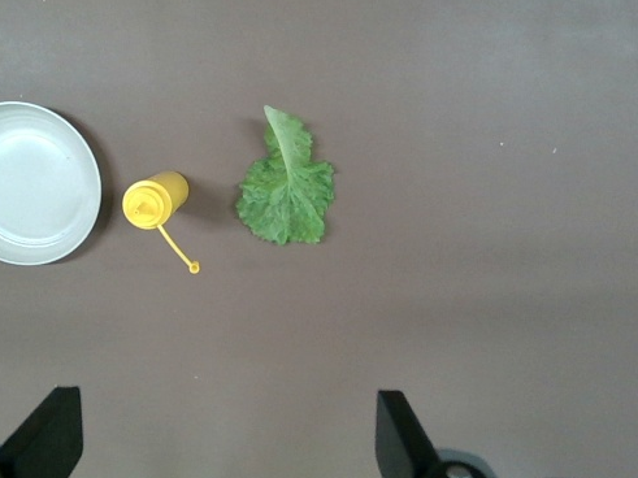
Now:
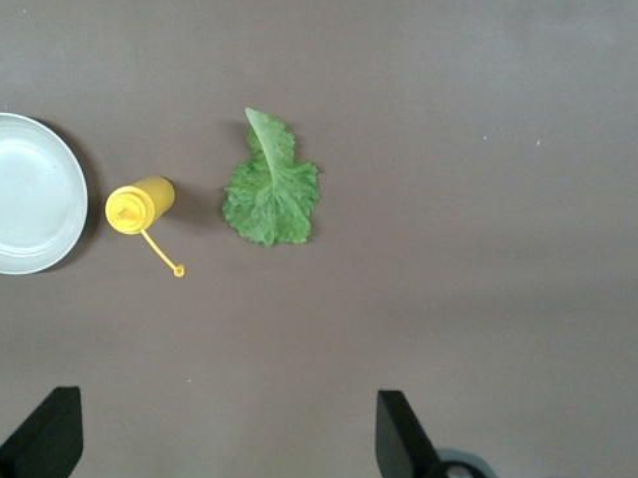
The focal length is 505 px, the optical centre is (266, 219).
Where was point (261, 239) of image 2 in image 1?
[274, 238]
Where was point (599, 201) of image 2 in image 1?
[613, 211]
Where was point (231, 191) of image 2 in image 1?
[246, 189]
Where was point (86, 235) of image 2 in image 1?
[98, 228]
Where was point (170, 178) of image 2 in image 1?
[185, 173]
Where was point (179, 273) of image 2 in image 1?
[195, 269]
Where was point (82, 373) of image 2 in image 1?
[88, 367]
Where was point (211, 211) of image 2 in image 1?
[224, 207]
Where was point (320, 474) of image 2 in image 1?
[323, 474]
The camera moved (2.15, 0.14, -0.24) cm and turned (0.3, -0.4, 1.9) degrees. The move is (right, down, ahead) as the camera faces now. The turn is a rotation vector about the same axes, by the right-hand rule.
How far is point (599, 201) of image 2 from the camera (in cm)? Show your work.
Match in image 1: (613, 211)
Lens distortion: small
With the camera's turn undone = (613, 211) rotated by (-0.3, 0.4, -1.9) degrees = (618, 202)
Disparity in x = 618 - 599 = 19 px
Pixels from centre = 618 - 266 = 352 px
Depth = (focal length · move right - pixels from centre · move ahead) / disparity = (505 · 2.15 - 352 · (-0.24)) / 19 = (1085.75 - (-84.48)) / 19 = 1170.23 / 19 = 61.6 cm
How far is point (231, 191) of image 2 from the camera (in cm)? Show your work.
Match in image 1: (246, 189)
Lens distortion: small
With the camera's turn undone = (246, 189) rotated by (-0.3, 0.4, -1.9) degrees = (249, 192)
Disparity in x = 249 - 231 = 18 px
Pixels from centre = 249 - 266 = -17 px
Depth = (focal length · move right - pixels from centre · move ahead) / disparity = (505 · 2.15 - (-17) · (-0.24)) / 18 = (1085.75 - 4.08) / 18 = 1081.67 / 18 = 60.1 cm
